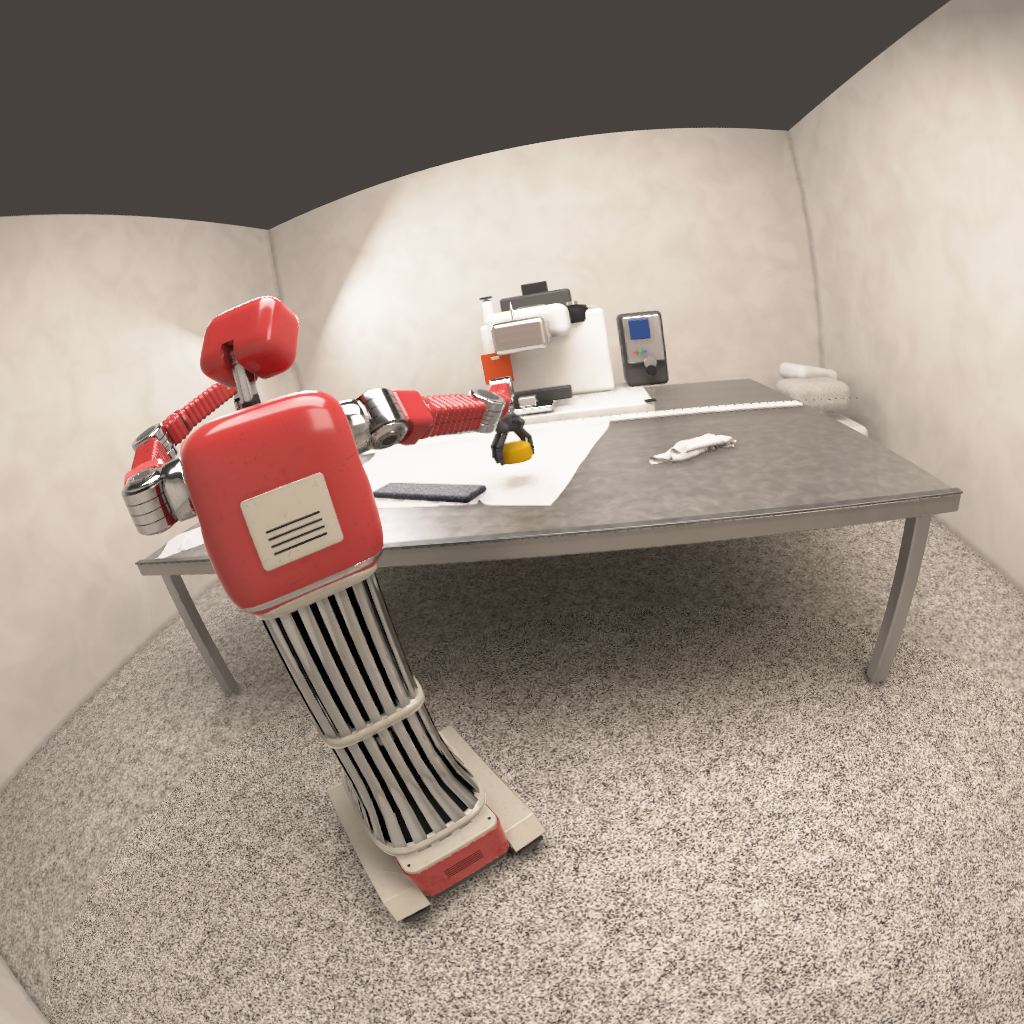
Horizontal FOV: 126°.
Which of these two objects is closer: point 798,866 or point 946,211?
point 798,866

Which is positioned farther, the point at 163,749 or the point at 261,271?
the point at 261,271

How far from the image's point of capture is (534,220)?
350.7 cm

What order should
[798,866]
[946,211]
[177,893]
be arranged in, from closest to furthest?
[798,866], [177,893], [946,211]

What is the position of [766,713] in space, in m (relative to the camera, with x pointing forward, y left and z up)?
(1.353, -0.884, -0.700)

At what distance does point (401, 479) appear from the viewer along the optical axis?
191.7 cm

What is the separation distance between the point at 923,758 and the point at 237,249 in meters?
5.683

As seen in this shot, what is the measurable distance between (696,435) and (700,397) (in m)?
0.840

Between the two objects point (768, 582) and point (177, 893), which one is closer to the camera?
point (177, 893)

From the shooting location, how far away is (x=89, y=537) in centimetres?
207.8

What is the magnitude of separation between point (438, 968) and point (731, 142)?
5.309 metres

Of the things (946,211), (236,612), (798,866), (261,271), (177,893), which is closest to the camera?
(798,866)

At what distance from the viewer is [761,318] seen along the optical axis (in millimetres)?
3501

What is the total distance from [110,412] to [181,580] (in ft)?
5.403

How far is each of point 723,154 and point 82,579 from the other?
19.008ft

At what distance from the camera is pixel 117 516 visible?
2.315 m

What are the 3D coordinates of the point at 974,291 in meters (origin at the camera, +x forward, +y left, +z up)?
(1.377, -2.422, 1.155)

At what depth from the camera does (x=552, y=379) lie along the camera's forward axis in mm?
2668

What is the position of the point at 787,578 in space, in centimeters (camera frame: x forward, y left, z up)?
(203.0, -136.9, -33.1)

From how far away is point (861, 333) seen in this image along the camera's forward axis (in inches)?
107.01

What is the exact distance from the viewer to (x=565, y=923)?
85.6cm

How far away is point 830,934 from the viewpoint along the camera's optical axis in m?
0.603

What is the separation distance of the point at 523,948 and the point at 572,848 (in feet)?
1.099
